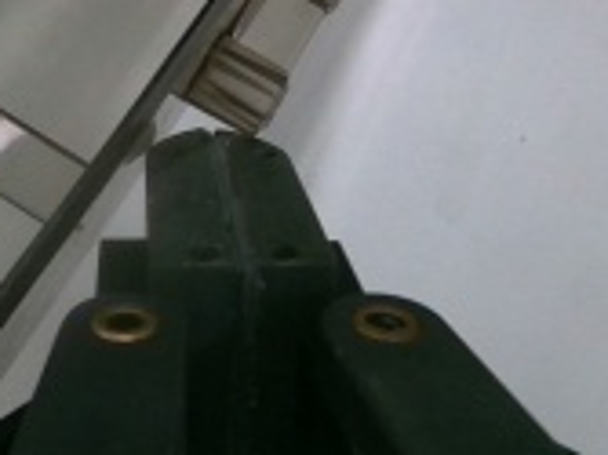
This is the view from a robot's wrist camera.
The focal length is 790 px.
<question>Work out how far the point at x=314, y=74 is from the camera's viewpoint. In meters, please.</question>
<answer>0.163 m</answer>
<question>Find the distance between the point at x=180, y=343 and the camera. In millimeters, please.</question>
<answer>69 mm</answer>
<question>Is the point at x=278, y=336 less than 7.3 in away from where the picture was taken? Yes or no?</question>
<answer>yes</answer>
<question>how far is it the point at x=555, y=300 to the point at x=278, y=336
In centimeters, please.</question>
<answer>8.8 cm</answer>
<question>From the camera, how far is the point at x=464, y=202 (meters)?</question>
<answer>0.160 m</answer>
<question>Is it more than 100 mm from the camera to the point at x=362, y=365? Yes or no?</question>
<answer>no</answer>
